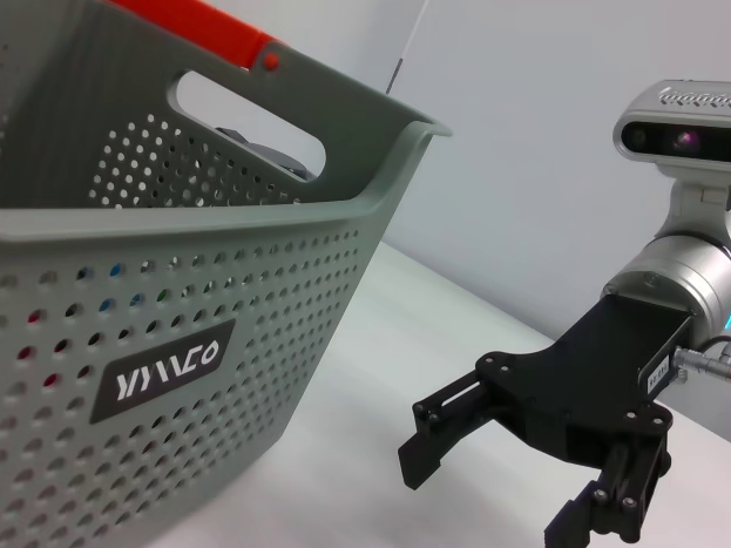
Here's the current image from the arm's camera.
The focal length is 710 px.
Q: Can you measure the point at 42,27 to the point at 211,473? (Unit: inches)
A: approximately 11 inches
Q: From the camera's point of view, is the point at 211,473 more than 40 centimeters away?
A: no
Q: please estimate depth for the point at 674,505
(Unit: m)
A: approximately 0.55 meters
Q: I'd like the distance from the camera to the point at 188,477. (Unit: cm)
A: approximately 28 centimeters
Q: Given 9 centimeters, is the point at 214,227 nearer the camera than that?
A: no
